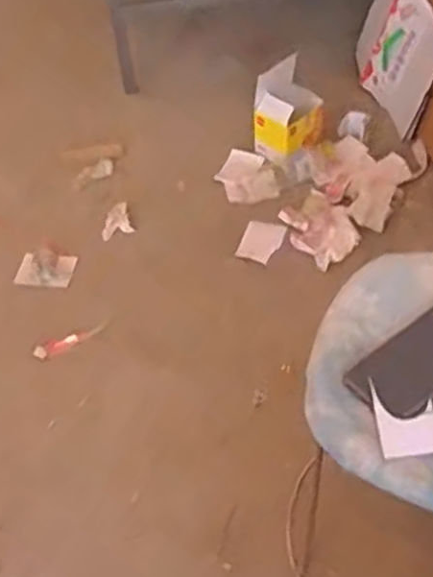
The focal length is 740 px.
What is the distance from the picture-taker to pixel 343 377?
2.440 feet

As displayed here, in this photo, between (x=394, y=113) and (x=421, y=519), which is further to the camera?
(x=394, y=113)

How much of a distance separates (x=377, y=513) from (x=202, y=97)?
1041mm

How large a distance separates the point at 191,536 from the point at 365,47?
1144 mm

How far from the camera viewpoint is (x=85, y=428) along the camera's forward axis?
3.923ft

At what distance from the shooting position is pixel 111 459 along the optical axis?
1157 millimetres

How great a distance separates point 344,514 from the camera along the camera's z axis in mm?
1035

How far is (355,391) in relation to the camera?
73.2cm

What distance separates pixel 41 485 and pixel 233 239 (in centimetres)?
57.6

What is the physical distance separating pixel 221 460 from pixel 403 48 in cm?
97.6

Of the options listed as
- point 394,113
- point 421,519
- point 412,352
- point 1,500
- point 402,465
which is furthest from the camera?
point 394,113

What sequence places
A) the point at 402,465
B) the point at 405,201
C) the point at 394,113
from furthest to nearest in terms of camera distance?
1. the point at 394,113
2. the point at 405,201
3. the point at 402,465

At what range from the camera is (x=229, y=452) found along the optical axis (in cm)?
114.7

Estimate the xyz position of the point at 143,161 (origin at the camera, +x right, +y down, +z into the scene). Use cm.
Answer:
(-15.5, -27.2, 158.3)

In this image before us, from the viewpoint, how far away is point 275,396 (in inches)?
47.32

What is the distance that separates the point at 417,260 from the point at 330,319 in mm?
133

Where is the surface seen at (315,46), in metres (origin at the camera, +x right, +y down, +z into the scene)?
(0.235, -0.573, 1.731)

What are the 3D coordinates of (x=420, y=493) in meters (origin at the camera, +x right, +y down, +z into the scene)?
(0.182, 0.182, 0.660)

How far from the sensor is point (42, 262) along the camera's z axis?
141.0cm

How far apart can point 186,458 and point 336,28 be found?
1.111m

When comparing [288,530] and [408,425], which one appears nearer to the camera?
[408,425]

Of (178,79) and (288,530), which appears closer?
(288,530)

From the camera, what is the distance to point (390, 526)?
1017 mm
